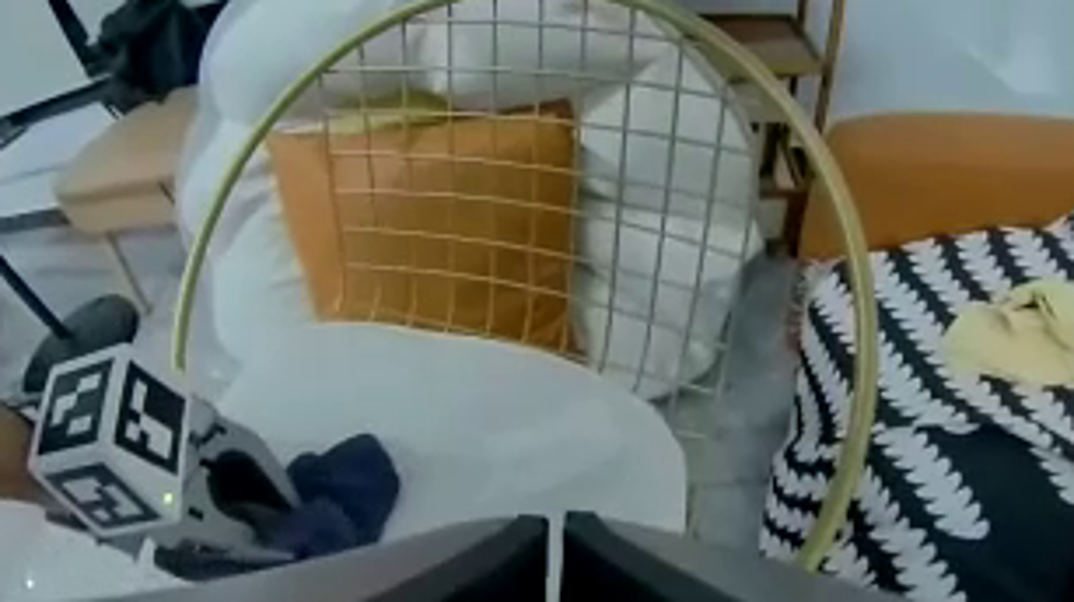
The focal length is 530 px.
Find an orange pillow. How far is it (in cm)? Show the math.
Location: (435, 225)
Endpoints: (288, 229), (575, 229)
Size in the image = 575 - 288 = 287 px
Actual size ~ 39.2 cm
Depth = focal length * actual size / size in the image = 530 * 39.2 / 287 = 72.4 cm
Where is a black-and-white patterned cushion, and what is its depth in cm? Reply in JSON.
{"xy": [988, 390], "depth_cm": 45.4}
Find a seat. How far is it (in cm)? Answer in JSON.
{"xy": [495, 460], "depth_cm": 40.0}
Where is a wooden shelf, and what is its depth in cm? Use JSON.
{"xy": [771, 43], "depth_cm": 95.5}
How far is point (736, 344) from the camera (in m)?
1.00
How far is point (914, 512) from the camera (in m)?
0.40
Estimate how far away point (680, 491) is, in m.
0.35
